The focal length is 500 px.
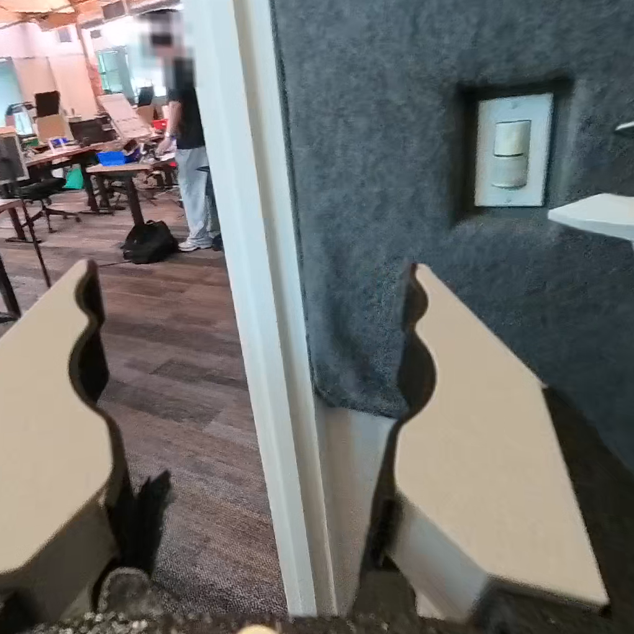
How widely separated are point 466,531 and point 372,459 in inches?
31.17

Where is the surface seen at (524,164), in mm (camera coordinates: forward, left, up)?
(546, -207, 156)

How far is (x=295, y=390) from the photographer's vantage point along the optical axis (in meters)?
0.777

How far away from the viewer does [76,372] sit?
0.088 metres

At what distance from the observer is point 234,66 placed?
580 millimetres

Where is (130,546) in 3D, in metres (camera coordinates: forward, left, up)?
(1.043, 0.409, -0.497)

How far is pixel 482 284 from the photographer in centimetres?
59.6

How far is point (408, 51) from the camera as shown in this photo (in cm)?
51.3

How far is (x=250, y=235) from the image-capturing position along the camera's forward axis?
680mm

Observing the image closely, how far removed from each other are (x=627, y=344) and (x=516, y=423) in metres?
0.559

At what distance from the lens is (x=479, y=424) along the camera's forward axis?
0.086 metres

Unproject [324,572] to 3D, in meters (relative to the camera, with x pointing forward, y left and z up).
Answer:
(0.952, -0.006, -0.480)

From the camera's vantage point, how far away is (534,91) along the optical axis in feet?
1.690

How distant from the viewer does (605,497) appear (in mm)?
76
